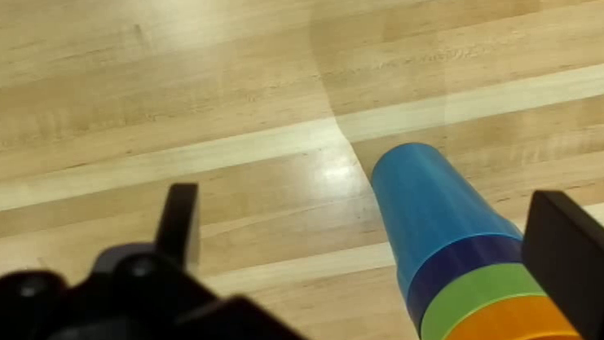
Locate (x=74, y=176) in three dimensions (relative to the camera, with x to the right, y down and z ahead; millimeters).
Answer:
(-188, 5, 483)

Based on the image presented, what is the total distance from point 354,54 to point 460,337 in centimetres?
23.0

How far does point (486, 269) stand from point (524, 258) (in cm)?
17.9

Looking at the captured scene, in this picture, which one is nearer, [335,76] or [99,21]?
[99,21]

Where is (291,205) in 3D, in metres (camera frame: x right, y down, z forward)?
(-0.010, 0.030, 0.519)

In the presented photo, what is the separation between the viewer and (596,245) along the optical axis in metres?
0.135

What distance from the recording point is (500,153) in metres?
0.516

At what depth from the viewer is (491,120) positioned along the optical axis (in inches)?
19.67

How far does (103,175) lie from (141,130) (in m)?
0.053

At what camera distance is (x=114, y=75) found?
44.7 cm

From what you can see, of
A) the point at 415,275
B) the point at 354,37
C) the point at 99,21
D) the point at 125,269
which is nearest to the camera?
the point at 125,269

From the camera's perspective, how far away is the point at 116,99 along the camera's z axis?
45.6cm

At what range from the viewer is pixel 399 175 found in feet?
1.521

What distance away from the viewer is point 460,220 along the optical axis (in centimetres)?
38.3

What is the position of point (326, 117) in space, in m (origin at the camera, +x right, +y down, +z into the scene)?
(0.019, -0.043, 0.482)

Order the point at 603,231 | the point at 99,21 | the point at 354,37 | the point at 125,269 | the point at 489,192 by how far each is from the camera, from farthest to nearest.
the point at 489,192 > the point at 354,37 > the point at 99,21 > the point at 603,231 > the point at 125,269

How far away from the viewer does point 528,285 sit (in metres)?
0.325

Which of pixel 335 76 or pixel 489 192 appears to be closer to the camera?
pixel 335 76

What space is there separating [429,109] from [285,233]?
0.533ft

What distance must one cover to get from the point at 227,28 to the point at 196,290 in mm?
359

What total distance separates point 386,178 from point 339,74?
0.090 meters

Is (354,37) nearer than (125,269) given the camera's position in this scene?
No

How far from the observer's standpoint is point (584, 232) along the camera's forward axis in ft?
0.460
